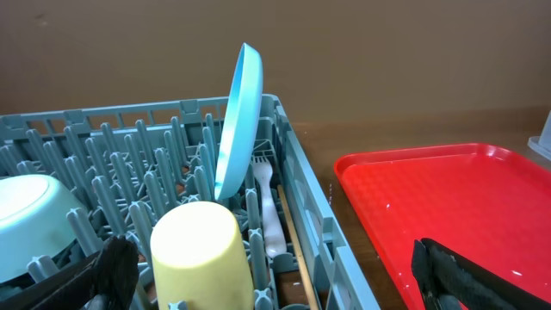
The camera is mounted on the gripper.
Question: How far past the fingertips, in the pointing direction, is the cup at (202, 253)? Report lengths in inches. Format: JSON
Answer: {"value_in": 2}

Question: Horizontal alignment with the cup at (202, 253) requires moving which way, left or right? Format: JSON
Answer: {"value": "left"}

